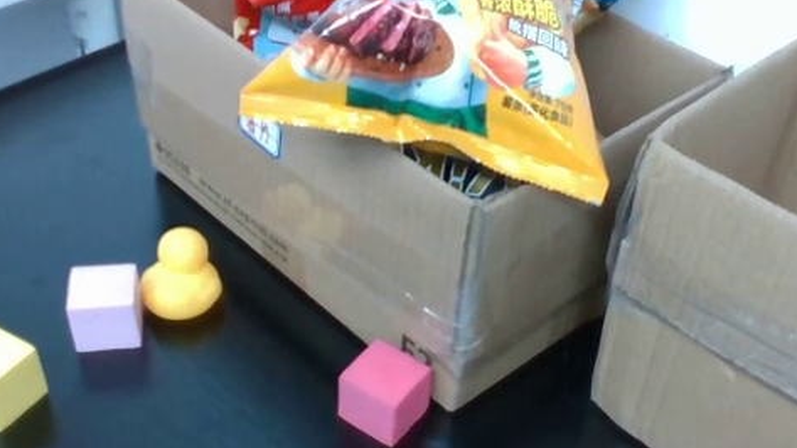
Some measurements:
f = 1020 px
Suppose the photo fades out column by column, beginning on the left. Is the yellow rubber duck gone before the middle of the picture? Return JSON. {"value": "yes"}
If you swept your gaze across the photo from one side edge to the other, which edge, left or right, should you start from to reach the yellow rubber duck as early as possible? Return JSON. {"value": "left"}
